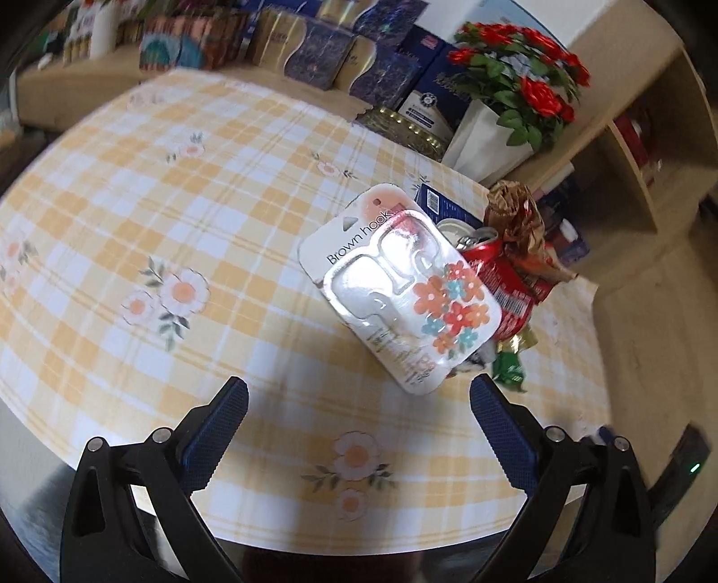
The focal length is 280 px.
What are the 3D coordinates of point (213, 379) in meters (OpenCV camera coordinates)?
(-0.094, 0.054, 0.159)

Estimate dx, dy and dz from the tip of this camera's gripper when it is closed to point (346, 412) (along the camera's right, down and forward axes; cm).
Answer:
(-0.8, 4.9, 6.0)

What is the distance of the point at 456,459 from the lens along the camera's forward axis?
8.23 inches

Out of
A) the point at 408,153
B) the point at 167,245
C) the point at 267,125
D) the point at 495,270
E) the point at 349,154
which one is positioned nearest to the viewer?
the point at 167,245

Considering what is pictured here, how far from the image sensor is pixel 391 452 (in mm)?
189

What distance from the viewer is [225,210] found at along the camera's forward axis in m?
0.22

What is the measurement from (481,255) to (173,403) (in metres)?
0.26

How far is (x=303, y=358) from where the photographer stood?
0.642 feet

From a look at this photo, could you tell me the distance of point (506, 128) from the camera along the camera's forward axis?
38.5 cm

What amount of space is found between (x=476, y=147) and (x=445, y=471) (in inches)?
21.58

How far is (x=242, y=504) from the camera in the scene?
12.7 cm

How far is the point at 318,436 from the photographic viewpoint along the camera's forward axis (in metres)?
0.17

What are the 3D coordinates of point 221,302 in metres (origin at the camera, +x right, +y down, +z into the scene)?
(-0.099, 0.003, 0.184)

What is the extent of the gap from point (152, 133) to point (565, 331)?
753 mm

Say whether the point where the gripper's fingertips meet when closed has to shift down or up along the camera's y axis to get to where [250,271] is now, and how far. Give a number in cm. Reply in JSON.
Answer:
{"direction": "up", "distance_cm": 5.6}

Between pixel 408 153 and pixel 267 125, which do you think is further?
pixel 408 153

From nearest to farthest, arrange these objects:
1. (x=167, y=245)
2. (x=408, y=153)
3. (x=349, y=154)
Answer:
(x=167, y=245) → (x=349, y=154) → (x=408, y=153)

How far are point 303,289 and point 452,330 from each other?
5.01 inches

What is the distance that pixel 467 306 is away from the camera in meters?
0.22

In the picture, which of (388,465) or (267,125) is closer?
(388,465)

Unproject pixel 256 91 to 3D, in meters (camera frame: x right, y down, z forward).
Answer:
(-0.169, -0.344, 0.343)

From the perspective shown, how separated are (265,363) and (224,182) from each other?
0.593ft

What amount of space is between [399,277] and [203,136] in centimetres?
28.0

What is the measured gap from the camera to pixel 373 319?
0.22 meters

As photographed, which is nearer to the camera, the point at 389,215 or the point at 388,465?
the point at 388,465

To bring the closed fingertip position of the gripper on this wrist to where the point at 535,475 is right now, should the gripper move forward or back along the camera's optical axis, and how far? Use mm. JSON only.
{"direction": "back", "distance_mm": 80}

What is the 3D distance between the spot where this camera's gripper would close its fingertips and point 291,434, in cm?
8.0
